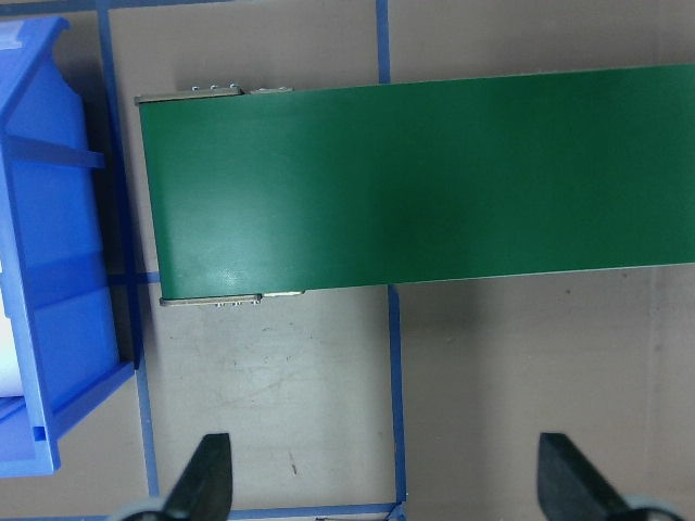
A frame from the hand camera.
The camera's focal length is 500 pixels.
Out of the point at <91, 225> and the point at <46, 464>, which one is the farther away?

The point at <91, 225>

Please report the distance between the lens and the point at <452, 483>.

About 0.487 meters

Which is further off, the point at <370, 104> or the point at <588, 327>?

The point at <588, 327>

